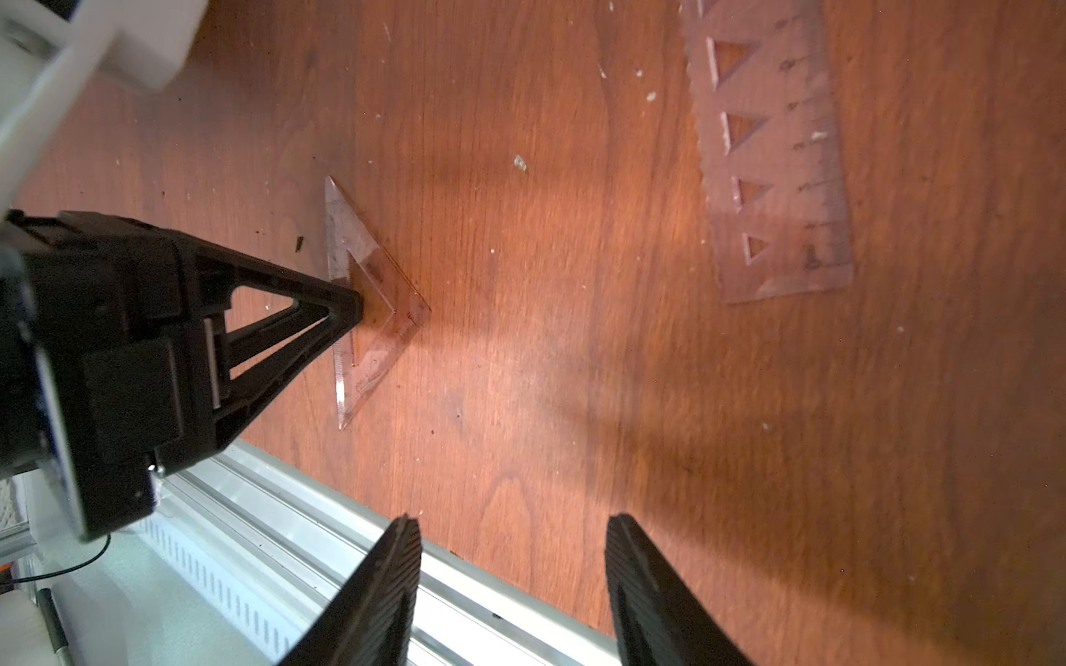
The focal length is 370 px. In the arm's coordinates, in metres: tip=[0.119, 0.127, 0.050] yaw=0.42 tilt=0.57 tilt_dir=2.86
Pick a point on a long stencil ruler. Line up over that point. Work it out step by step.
Long stencil ruler: pixel (753, 43)
Spot straight below the gripper: (576, 466)
Error right in the picture ~ 0.048 m
Error up in the picture ~ 0.121 m
Picture right, in the arm's axes = (cos(yaw), sin(yaw)) = (cos(0.42), sin(0.42)) = (0.913, 0.408)
Picture up, in the arm's axes = (-sin(yaw), cos(yaw)) = (-0.408, 0.913)
Move = error right * picture right + error up * picture up = 0.048 * (0.913, 0.408) + 0.121 * (-0.408, 0.913) = (-0.006, 0.130) m
Goal = tip + move = (0.119, 0.127) + (-0.006, 0.130) = (0.113, 0.257) m
Length of the move = sqrt((-0.006)**2 + 0.130**2) = 0.130 m
Already lined up (within 0.02 m)? 0.130 >= 0.02, so no
